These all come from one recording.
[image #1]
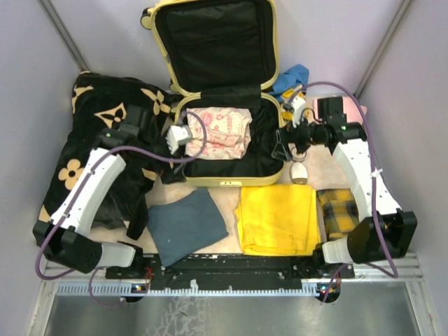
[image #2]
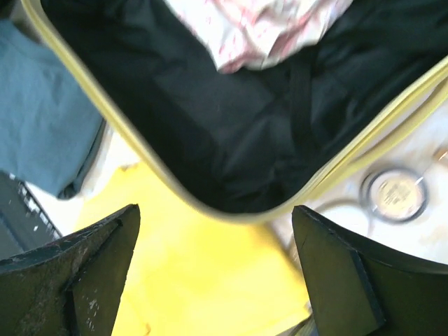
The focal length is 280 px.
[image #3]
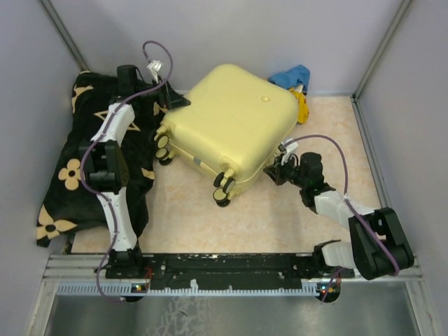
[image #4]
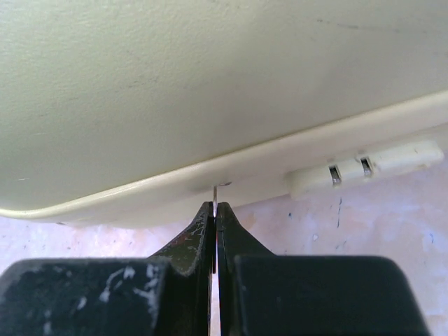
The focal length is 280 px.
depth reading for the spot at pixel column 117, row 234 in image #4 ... 254 millimetres
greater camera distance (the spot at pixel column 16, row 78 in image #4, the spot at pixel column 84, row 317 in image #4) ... the spot at pixel column 16, row 78 in image #4
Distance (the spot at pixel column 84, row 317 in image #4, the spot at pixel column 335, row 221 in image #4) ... 217 millimetres
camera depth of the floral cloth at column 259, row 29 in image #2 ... 309 millimetres
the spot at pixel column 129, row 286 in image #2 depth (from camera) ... 357 millimetres
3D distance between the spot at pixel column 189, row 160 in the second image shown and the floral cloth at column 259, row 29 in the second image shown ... 173 millimetres
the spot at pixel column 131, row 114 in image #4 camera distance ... 77 millimetres
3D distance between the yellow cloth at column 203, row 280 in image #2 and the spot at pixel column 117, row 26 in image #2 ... 364 millimetres
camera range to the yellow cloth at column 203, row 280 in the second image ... 340 millimetres
